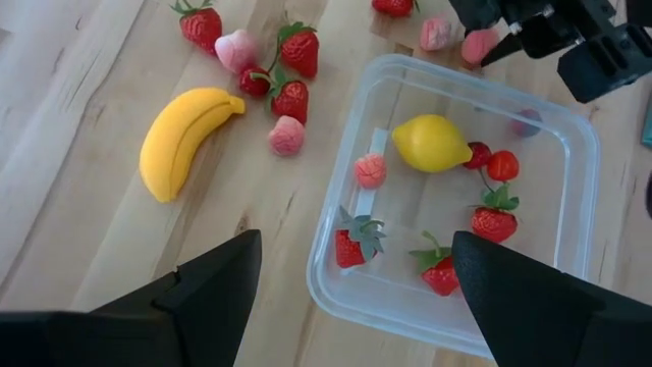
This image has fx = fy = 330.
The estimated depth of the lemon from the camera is 23.9 cm.
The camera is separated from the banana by 23.2 cm.
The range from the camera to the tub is 28.2 cm.
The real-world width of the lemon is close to 4.7 cm.
